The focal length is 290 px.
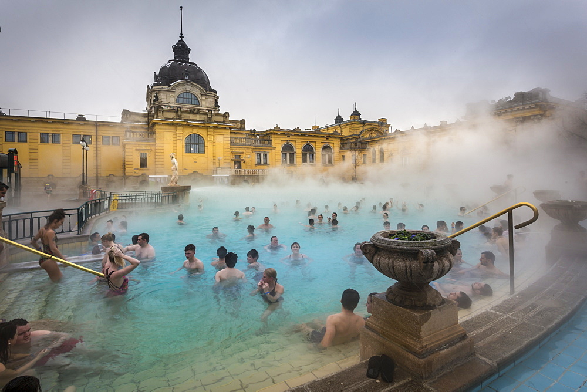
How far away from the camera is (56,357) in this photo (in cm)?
373

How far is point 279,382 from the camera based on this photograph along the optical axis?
2.95 m

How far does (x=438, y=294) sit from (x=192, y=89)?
41.4 m

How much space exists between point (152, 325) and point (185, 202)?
13.3m

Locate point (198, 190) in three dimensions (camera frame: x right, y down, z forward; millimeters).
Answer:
(-8377, -493, 25312)

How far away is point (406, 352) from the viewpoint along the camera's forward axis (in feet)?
8.54

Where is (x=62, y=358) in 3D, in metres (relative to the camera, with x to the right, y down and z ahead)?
(-3.03, 2.13, 3.76)

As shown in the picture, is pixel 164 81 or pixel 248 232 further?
pixel 164 81

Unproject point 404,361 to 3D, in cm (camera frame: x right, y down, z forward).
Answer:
(101, 151, 261)

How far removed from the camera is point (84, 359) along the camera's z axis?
12.6ft

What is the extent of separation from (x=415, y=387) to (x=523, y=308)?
233 centimetres

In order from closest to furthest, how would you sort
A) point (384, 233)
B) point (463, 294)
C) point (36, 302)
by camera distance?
point (384, 233) → point (463, 294) → point (36, 302)

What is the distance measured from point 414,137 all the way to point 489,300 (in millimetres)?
28615

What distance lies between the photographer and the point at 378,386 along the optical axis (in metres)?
2.45

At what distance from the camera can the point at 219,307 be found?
225 inches

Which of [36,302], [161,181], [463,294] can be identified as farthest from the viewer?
[161,181]

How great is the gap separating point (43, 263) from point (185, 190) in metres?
11.7

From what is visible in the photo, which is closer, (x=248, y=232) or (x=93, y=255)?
(x=93, y=255)

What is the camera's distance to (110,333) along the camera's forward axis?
4625mm

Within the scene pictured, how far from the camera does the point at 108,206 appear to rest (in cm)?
1477

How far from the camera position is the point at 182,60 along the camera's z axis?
1729 inches

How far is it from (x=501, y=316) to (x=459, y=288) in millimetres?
2105
